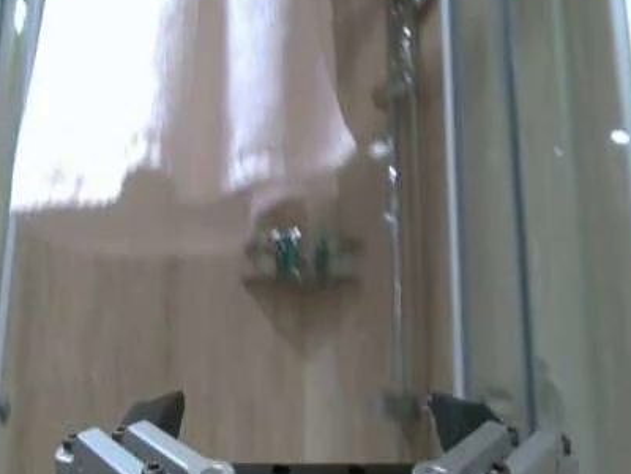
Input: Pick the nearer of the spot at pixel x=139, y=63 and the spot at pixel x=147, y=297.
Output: The spot at pixel x=139, y=63
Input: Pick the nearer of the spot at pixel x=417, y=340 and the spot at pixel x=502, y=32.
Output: The spot at pixel x=502, y=32
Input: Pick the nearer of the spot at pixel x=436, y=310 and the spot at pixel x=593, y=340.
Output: The spot at pixel x=593, y=340
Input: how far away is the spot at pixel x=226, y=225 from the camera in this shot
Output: Approx. 39.9 centimetres
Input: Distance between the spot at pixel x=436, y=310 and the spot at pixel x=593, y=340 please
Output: Approx. 31.9 centimetres
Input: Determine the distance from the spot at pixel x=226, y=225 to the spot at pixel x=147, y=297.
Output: Approx. 70.5 centimetres
